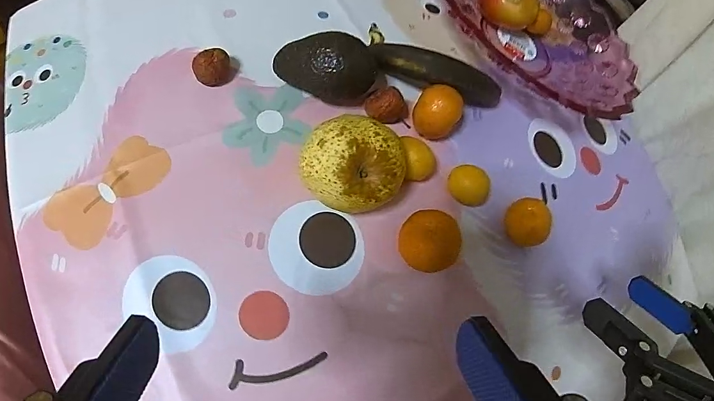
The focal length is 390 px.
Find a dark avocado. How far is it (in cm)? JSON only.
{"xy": [331, 67], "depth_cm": 27.8}
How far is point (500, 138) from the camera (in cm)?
33.1
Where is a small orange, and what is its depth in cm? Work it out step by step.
Pixel: (431, 234)
Edge pixels: (429, 209), (429, 272)
Apparent size = 272 − 209 = 63 px
Actual size ≈ 4.4 cm
Distance = focal length × actual size / apparent size = 390 × 4.4 / 63 = 27.2 cm
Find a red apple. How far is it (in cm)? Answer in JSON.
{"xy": [509, 3], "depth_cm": 33.0}
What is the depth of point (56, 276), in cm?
25.1
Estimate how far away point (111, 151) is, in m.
0.28
